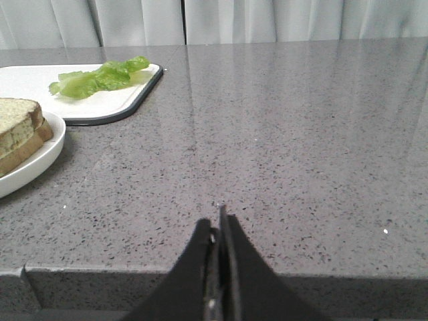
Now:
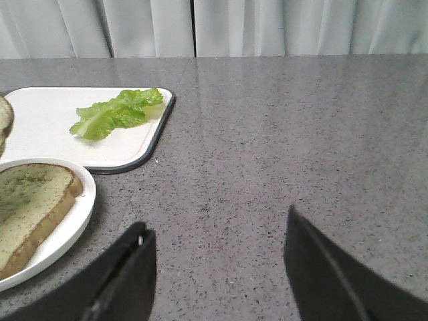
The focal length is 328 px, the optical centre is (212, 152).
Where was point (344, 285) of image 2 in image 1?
on the gripper
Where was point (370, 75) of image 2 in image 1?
[362, 52]
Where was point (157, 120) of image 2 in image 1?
[143, 85]
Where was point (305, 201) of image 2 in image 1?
[300, 140]
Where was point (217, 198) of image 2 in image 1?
[204, 140]
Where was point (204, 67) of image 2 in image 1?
[195, 51]
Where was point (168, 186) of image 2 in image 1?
[151, 133]
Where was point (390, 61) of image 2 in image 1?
[381, 43]
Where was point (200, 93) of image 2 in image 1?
[189, 68]
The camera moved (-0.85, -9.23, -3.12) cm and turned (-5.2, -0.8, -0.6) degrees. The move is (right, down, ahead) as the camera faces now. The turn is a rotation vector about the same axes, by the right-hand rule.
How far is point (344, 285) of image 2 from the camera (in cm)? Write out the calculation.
In image 1: it moves with the camera, so can't triangulate
Depth by eye ~ 7.2 cm
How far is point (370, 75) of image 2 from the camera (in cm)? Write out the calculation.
In image 1: (362, 52)
Lens distortion: small
Without the rotation = (362, 52) rotated by (5.2, 0.8, 0.6) degrees = (374, 19)
Shift in y = 19 - 75 = -56 px
Pixels from centre = 19 - 152 = -133 px
Depth = (focal length * move down - pixels from centre * move ahead) / shift = (328 * (-9.23) - (-133) * (-3.12)) / (-56) = (-3027.44 - 414.96) / (-56) = -3442.4 / (-56) = 61.5 cm
